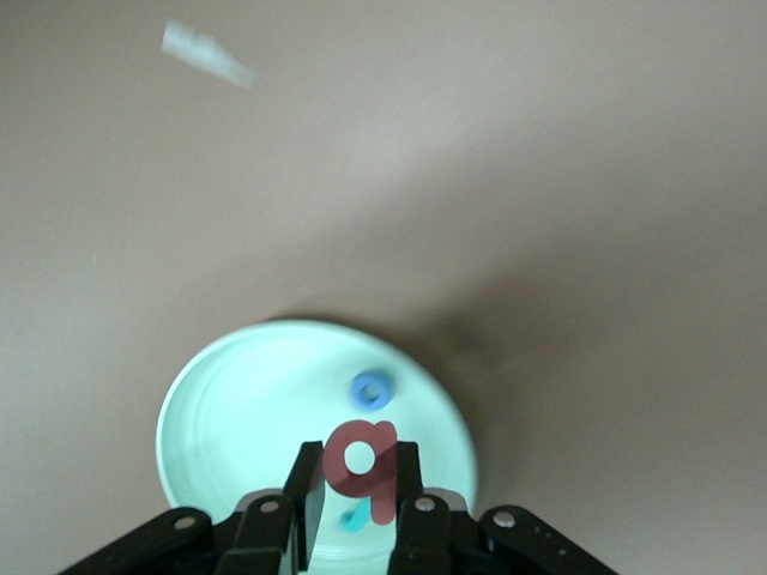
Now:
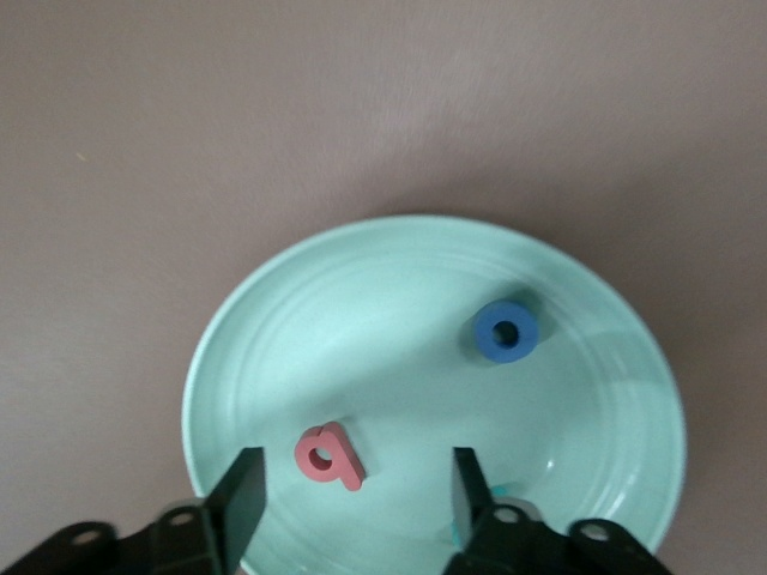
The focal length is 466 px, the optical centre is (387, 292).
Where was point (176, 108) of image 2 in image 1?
[158, 234]
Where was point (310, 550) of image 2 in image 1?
hidden
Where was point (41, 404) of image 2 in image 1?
[58, 419]
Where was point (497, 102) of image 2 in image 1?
[364, 247]
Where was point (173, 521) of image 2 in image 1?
on the gripper
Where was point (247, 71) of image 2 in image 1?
[205, 216]
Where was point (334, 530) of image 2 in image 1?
hidden
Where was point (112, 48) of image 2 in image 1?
[117, 194]
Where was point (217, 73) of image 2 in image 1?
[186, 215]
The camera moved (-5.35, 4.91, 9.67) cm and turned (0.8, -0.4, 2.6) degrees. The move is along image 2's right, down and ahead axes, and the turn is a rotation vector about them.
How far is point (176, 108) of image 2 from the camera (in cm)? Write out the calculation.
In image 1: (158, 234)
Lens distortion: small
Without the rotation = (158, 234) rotated by (-0.8, 0.4, -2.6) degrees = (160, 251)
Disparity in y = 251 − 108 = 143 px
Pixels from centre = 251 − 292 = -41 px
Depth = (focal length × move down − pixels from centre × move ahead) / disparity = (466 × 4.91 − (-41) × 9.67) / 143 = (2288.06 − (-396.47)) / 143 = 2684.53 / 143 = 18.8 cm
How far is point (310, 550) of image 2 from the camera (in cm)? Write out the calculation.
In image 1: hidden, so can't triangulate
Depth by eye ≈ 21.6 cm
